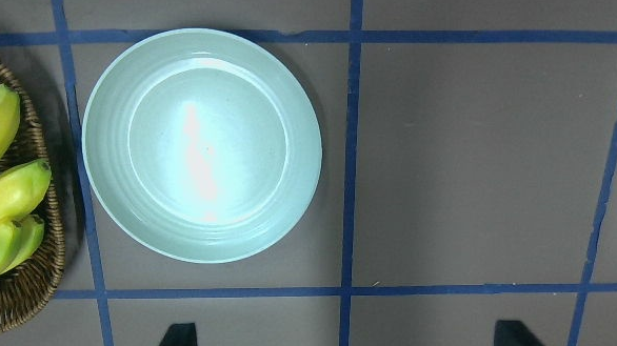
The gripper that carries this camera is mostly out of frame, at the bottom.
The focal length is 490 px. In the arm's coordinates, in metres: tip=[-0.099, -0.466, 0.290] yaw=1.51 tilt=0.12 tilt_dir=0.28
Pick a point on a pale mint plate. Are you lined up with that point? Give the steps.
Pale mint plate: pixel (201, 142)
Spot straight below the gripper: (316, 155)
Gap right in the picture ≈ -0.098 m
Gap up in the picture ≈ 0.012 m
Picture right, in the arm's axes = (cos(yaw), sin(yaw)) = (cos(1.51), sin(1.51)) = (0.061, 0.998)
Picture up, in the arm's axes = (-sin(yaw), cos(yaw)) = (-0.998, 0.061)
Move = gap right · picture right + gap up · picture up = -0.098 · (0.061, 0.998) + 0.012 · (-0.998, 0.061) = (-0.018, -0.097) m
Target = tip + move = (-0.099, -0.466) + (-0.018, -0.097) = (-0.117, -0.563) m
Distance to move = √((-0.018)² + (-0.097)²) = 0.099 m
Lined up (within 0.02 m)? 0.099 ≥ 0.02, so no
